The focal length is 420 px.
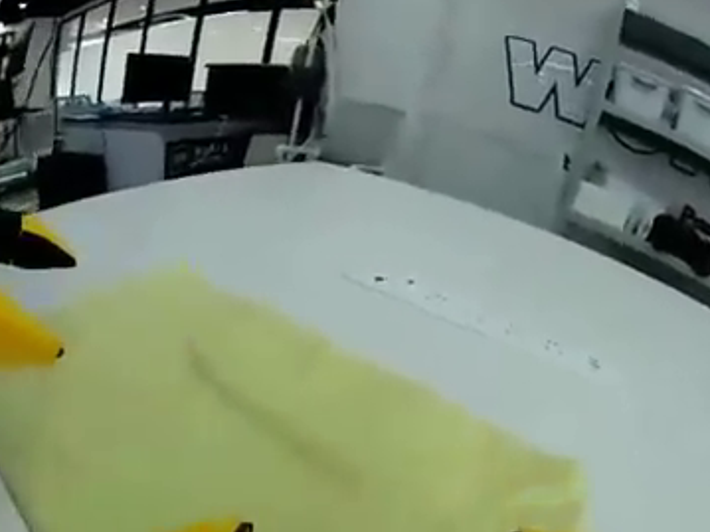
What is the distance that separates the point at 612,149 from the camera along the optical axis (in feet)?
6.73

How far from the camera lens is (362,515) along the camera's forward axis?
0.16m

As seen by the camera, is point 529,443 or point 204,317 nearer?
point 529,443

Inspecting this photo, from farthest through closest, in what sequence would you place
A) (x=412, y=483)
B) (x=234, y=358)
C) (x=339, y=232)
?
(x=339, y=232)
(x=234, y=358)
(x=412, y=483)

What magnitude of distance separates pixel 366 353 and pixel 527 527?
0.532 ft

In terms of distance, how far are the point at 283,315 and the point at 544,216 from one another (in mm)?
2277

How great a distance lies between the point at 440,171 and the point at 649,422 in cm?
227.7

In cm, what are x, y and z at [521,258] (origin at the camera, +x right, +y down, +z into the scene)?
(25.4, -1.9, 61.0)

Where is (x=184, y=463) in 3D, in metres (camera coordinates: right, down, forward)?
(-0.082, 0.091, 0.171)

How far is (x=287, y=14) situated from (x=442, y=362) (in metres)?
3.86

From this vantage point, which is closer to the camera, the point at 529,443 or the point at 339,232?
the point at 529,443

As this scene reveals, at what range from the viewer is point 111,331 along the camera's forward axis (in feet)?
0.84

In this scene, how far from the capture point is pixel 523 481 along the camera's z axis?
7.57 inches

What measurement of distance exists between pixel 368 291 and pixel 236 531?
30.9 cm

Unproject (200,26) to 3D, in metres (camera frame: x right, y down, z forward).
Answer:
(-1.601, -2.622, 3.718)

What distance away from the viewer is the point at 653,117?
4.852 ft

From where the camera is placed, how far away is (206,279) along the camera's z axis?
358 millimetres

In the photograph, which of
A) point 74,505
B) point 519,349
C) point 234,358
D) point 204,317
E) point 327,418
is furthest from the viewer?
point 519,349

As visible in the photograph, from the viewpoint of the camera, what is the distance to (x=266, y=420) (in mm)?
208

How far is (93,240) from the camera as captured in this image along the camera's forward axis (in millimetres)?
405

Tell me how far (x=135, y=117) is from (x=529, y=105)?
7.449 ft

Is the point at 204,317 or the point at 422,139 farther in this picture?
the point at 422,139

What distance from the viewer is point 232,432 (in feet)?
0.64
